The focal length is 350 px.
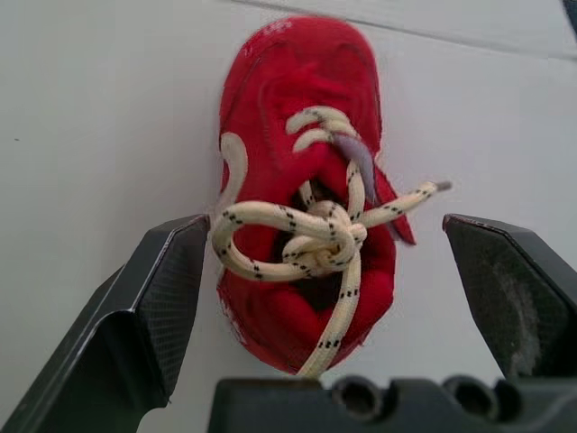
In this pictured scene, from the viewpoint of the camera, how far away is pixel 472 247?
8.5 cm

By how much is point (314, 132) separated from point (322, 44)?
53 millimetres

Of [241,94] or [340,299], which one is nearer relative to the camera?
[340,299]

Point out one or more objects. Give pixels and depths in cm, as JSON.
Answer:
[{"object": "small red shoe", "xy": [297, 153], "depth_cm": 10.2}]

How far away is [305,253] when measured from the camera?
0.088 metres

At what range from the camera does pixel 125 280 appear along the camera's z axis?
0.208 ft

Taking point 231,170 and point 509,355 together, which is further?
point 231,170

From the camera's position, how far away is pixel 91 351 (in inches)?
2.16

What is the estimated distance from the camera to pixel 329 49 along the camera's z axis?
0.449 ft

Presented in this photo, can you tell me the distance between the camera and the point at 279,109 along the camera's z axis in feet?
0.379

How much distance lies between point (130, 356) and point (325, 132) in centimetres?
7.5

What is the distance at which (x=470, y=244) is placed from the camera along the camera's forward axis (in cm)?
8.6

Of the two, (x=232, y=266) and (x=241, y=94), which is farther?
(x=241, y=94)

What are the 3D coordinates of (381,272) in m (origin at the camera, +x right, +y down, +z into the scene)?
(0.027, 0.017, 0.104)

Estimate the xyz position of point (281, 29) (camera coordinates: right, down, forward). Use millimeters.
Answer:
(-3, -72, 138)

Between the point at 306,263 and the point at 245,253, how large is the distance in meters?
0.017

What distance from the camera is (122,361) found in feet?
0.198
